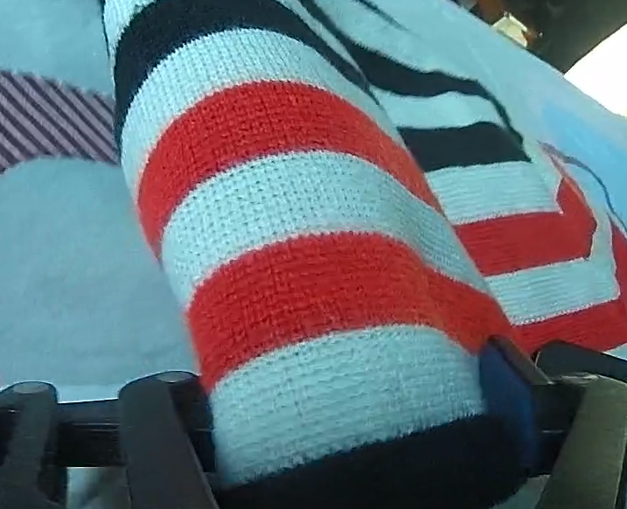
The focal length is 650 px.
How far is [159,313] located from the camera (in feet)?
0.63

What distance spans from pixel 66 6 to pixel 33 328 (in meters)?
0.12

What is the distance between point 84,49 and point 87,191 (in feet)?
0.19

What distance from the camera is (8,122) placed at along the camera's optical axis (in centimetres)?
18.0

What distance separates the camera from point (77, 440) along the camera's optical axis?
0.311 feet

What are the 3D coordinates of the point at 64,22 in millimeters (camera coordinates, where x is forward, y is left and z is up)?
(212, 91, 80)

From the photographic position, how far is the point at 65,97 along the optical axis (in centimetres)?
20.0

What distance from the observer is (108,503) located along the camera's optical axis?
0.428 ft

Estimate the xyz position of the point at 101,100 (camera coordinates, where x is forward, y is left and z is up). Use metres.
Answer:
(0.212, 0.073, 0.051)

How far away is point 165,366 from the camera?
0.595 ft

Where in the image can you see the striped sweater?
[291, 218]

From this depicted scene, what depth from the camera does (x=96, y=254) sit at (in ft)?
0.61

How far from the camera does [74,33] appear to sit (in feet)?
0.70
